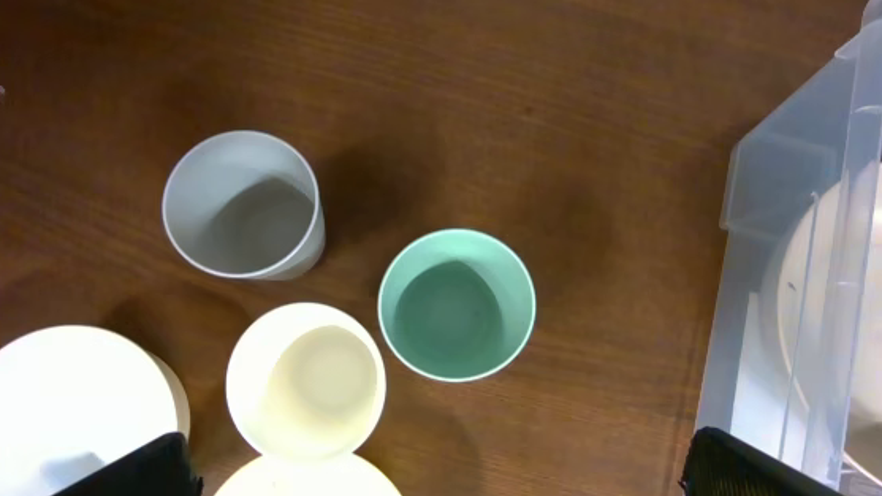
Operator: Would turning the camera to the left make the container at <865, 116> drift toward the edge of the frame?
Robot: Yes.
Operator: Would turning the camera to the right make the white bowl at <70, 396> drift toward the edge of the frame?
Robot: Yes.
